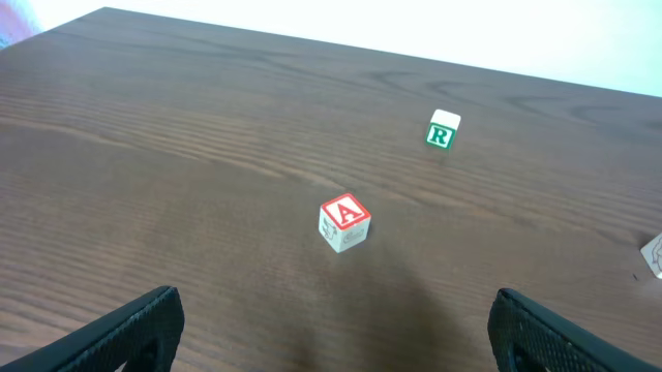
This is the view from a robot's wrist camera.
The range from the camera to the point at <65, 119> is 14.5 inches.
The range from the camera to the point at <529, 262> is 11.1 inches.
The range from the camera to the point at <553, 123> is 17.7 inches.
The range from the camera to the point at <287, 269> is 10.2 inches.
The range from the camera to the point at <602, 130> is 17.6 inches.
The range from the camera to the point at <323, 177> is 13.2 inches.
